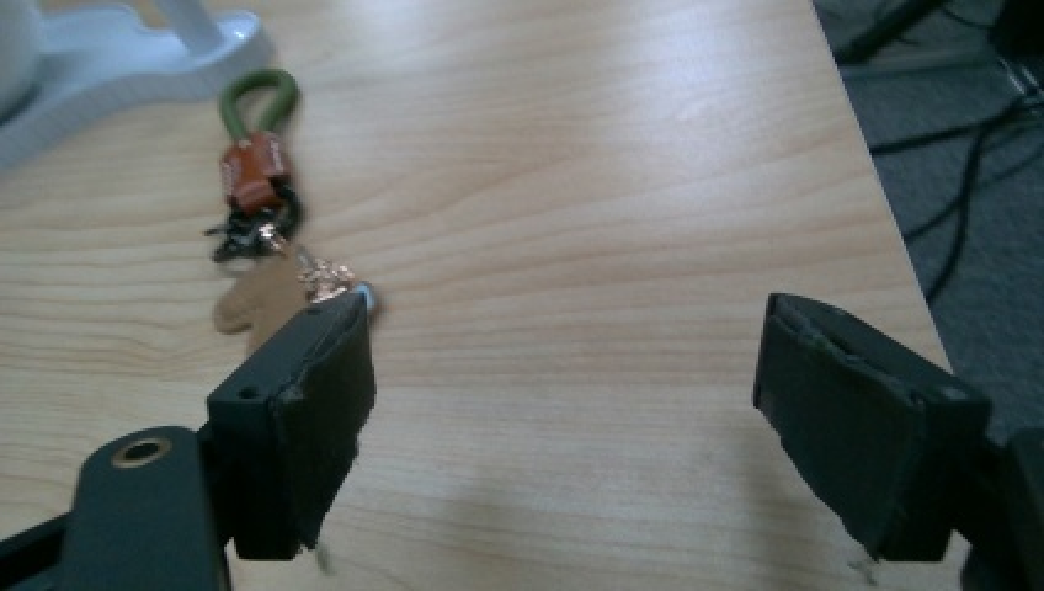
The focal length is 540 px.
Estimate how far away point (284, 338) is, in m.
0.079
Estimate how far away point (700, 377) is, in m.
0.123
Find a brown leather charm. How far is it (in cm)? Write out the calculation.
Pixel: (254, 166)
Edge pixels: (221, 183), (287, 163)
Size in the image = √((287 - 221)² + (183 - 163)²) = 69 px
True size ≈ 2.5 cm
Distance = focal length · true size / size in the image = 540 · 2.5 / 69 = 19.6 cm
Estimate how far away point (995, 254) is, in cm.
86.6
